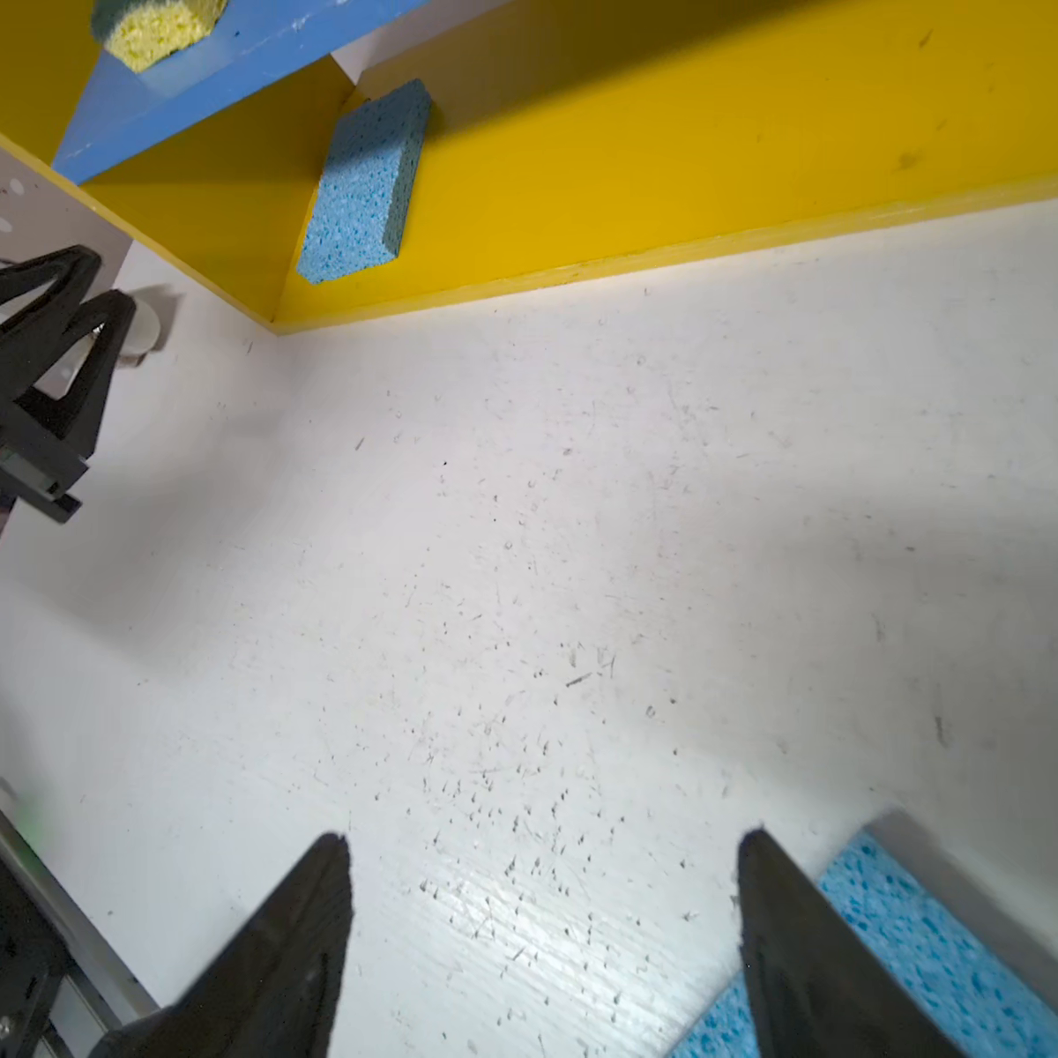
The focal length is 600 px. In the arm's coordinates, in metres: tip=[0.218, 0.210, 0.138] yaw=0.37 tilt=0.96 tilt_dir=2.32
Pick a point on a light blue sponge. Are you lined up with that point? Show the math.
Light blue sponge: pixel (977, 1001)
Going straight down, the gripper lands at: (717, 818)
Gap right in the image ≈ 0.063 m
Gap up in the image ≈ -0.037 m
Image right, in the arm's axes = (cos(yaw), sin(yaw)) = (cos(0.37), sin(0.37)) = (0.932, 0.362)
Image up, in the arm's axes = (-sin(yaw), cos(yaw)) = (-0.362, 0.932)
Move = gap right × image right + gap up × image up = 0.063 × (0.932, 0.362) + (-0.037) × (-0.362, 0.932) = (0.072, -0.012) m
New position = tip + move = (0.218, 0.210) + (0.072, -0.012) = (0.290, 0.198) m
Length of the move = √(0.072² + (-0.012)²) = 0.073 m
Lined up (within 0.02 m)? 0.073 ≥ 0.02, so no
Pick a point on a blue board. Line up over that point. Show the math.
Blue board: pixel (271, 38)
Going straight down, the gripper lands at: (717, 818)
Gap right in the image ≈ -0.094 m
Gap up in the image ≈ 0.237 m
Image right, in the arm's axes = (cos(yaw), sin(yaw)) = (cos(0.37), sin(0.37)) = (0.932, 0.362)
Image up, in the arm's axes = (-sin(yaw), cos(yaw)) = (-0.362, 0.932)
Move = gap right × image right + gap up × image up = -0.094 × (0.932, 0.362) + 0.237 × (-0.362, 0.932) = (-0.173, 0.187) m
New position = tip + move = (0.218, 0.210) + (-0.173, 0.187) = (0.045, 0.397) m
Length of the move = √((-0.173)² + 0.187²) = 0.255 m
Already lined up (within 0.02 m)? 0.255 ≥ 0.02, so no
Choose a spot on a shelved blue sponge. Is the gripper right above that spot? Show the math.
Shelved blue sponge: pixel (353, 236)
Going straight down, the gripper lands at: (717, 818)
Gap right in the image ≈ -0.173 m
Gap up in the image ≈ 0.297 m
Image right, in the arm's axes = (cos(yaw), sin(yaw)) = (cos(0.37), sin(0.37)) = (0.932, 0.362)
Image up, in the arm's axes = (-sin(yaw), cos(yaw)) = (-0.362, 0.932)
Move = gap right × image right + gap up × image up = -0.173 × (0.932, 0.362) + 0.297 × (-0.362, 0.932) = (-0.269, 0.214) m
New position = tip + move = (0.218, 0.210) + (-0.269, 0.214) = (-0.051, 0.424) m
Length of the move = √((-0.269)² + 0.214²) = 0.344 m
Lined up (within 0.02 m)? 0.344 ≥ 0.02, so no
